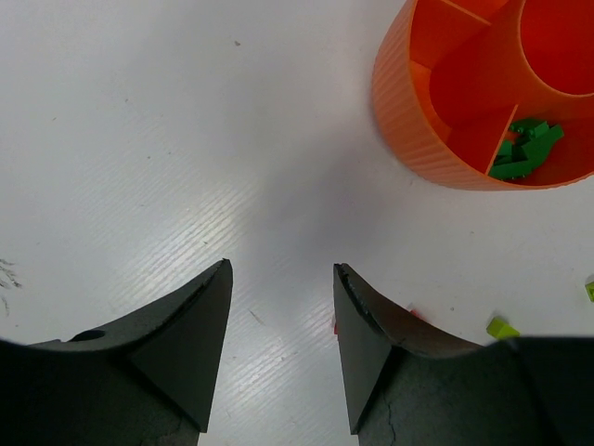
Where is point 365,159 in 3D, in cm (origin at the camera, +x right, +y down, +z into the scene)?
(5.4, -5.2, 28.4)

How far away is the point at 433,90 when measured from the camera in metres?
0.252

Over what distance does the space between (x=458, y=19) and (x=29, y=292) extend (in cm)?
34.2

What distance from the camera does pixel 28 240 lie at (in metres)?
0.270

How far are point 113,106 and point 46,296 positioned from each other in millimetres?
153

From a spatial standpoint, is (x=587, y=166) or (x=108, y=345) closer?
(x=108, y=345)

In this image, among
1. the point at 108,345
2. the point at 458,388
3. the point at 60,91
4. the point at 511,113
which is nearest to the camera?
the point at 458,388

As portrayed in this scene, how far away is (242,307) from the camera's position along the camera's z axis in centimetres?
28.5

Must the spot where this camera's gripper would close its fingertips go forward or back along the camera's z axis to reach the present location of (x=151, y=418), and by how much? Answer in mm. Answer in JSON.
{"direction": "back", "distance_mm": 78}

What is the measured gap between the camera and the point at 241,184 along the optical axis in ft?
0.914

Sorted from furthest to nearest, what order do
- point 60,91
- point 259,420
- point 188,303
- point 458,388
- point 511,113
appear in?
1. point 259,420
2. point 60,91
3. point 511,113
4. point 188,303
5. point 458,388

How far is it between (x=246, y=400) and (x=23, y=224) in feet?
0.715

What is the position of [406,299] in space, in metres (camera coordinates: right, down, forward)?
(0.091, 0.060, 0.295)

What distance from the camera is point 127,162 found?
0.271 m

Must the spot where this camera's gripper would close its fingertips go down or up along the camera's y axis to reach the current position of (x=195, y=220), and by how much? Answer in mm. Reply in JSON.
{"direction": "up", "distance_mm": 21}

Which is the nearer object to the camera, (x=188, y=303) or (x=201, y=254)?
(x=188, y=303)

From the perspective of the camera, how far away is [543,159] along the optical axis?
250 millimetres

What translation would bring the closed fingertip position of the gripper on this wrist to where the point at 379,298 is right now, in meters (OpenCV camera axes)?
(0.029, 0.003, -0.047)

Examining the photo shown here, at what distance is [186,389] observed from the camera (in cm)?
9.0

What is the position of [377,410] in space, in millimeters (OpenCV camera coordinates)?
(16, 35, 69)

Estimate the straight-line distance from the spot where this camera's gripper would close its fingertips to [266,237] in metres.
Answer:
0.135

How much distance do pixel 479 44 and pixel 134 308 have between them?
29.0cm

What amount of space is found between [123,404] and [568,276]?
35.7 cm

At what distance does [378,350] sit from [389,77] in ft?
0.613

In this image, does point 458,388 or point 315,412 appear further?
point 315,412

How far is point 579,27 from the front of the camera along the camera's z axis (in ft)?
0.642

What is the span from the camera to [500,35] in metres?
0.178
